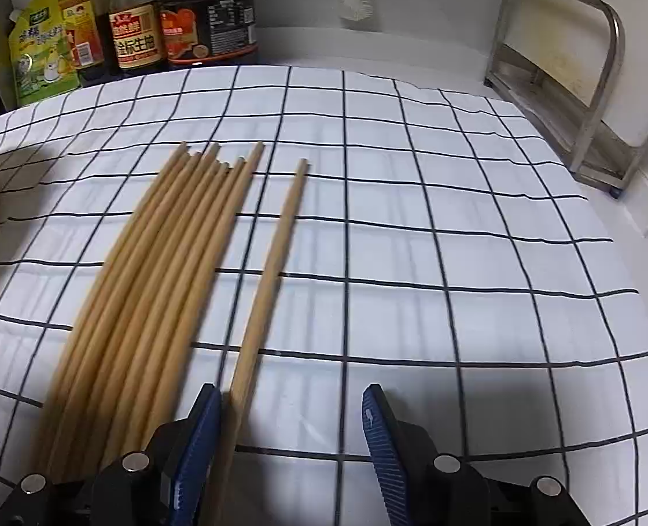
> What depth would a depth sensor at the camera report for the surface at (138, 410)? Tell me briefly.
Depth: 4.2 in.
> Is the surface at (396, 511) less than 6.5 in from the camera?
Yes.
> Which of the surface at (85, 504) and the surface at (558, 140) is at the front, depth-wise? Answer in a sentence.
Pretty sure it's the surface at (85, 504).
